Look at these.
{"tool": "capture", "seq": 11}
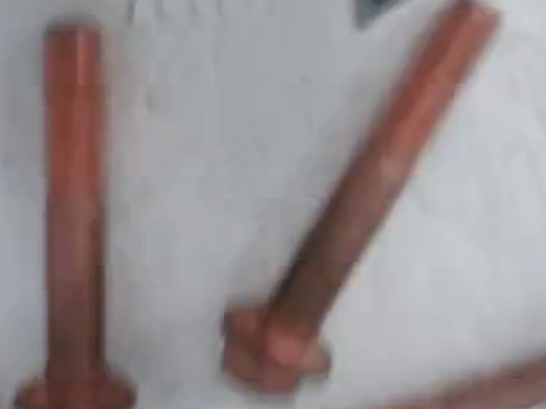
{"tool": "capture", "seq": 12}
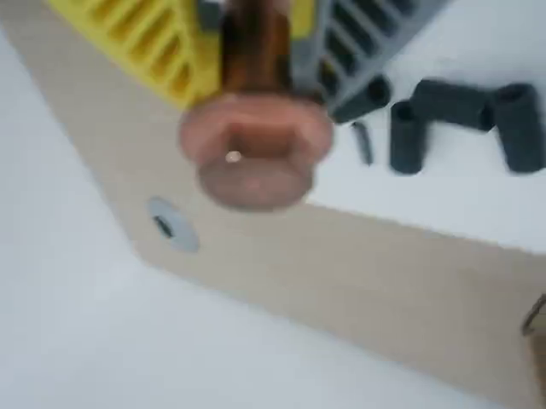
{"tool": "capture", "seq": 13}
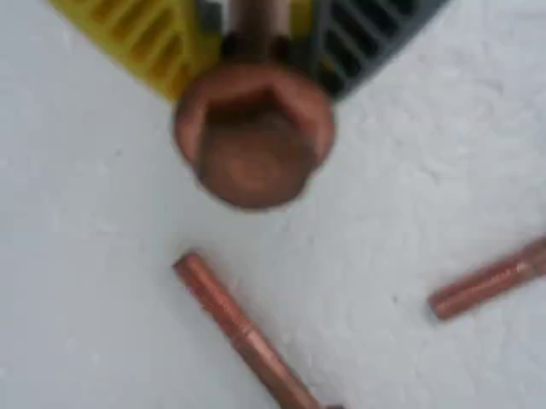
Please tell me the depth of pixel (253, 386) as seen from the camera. 20.0 cm
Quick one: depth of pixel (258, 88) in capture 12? 8.1 cm
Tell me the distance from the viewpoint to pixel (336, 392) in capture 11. 18.4 cm
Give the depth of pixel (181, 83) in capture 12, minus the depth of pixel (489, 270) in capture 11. -8.7 cm
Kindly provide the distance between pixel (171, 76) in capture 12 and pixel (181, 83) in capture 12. 0.4 cm
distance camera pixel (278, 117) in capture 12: 7.9 cm
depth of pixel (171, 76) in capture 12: 9.0 cm
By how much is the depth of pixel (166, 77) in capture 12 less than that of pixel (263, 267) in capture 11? 9.5 cm
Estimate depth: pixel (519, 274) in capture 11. 17.9 cm
